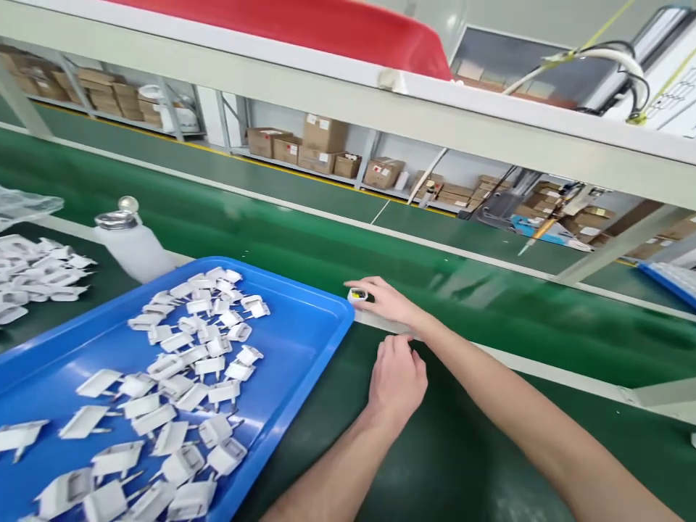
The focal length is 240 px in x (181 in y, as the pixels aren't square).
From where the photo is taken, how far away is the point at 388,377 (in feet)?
1.058

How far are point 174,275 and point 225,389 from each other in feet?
0.916

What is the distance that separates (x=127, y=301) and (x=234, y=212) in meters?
0.604

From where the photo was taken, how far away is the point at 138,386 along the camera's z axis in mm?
314

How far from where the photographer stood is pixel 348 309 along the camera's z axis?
1.428 ft

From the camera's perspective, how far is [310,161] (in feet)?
10.156

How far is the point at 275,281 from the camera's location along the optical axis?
481 millimetres

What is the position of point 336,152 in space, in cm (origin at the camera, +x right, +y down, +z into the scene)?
(-13.0, -176.9, 291.5)

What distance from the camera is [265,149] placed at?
3.131 meters

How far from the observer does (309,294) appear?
466 millimetres

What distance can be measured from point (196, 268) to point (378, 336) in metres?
0.388

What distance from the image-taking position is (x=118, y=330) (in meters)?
0.384

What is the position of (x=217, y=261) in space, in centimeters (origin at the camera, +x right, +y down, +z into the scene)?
(-25.8, 0.1, 49.4)

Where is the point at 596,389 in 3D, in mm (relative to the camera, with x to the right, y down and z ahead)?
(461, 317, 401)

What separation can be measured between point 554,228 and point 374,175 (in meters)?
2.394

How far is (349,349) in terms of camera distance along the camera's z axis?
408 mm

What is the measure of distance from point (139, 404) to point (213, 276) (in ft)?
0.846

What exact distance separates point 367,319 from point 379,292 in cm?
7.4
